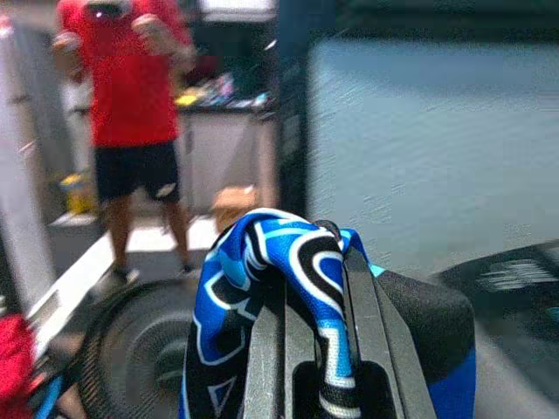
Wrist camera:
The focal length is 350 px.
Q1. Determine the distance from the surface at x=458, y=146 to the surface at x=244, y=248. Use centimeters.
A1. 34.8

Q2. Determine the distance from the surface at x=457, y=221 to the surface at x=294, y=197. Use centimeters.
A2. 18.7

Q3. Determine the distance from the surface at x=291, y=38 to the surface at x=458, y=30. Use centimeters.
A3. 15.2

